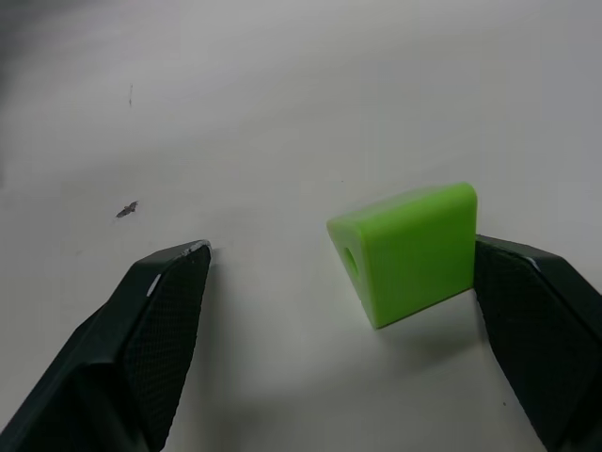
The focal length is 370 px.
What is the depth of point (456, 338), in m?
0.092
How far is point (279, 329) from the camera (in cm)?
9.4
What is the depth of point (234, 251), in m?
0.106
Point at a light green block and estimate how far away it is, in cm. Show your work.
Location: (406, 247)
Edge pixels: (349, 276), (475, 222)
Apparent size = √((475 - 349)² + (276 - 222)²) = 137 px
Actual size ≈ 3.2 cm
Depth = focal length · actual size / apparent size = 370 · 3.2 / 137 = 8.6 cm
